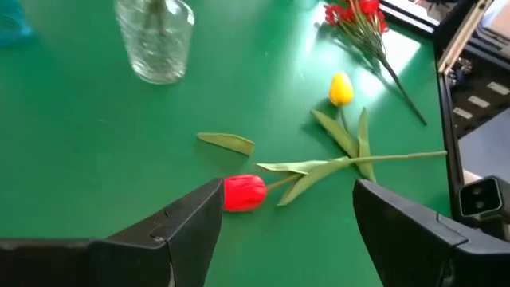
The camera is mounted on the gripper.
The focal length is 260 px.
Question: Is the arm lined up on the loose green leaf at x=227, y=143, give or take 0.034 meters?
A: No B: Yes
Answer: A

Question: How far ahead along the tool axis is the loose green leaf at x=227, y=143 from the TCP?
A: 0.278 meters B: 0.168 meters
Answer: B

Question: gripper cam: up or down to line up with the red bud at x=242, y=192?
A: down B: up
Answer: A

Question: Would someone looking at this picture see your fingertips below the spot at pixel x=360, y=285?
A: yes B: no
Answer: B

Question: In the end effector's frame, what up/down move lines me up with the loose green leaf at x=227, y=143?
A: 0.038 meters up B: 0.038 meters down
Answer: B

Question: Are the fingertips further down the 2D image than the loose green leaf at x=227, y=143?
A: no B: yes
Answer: B

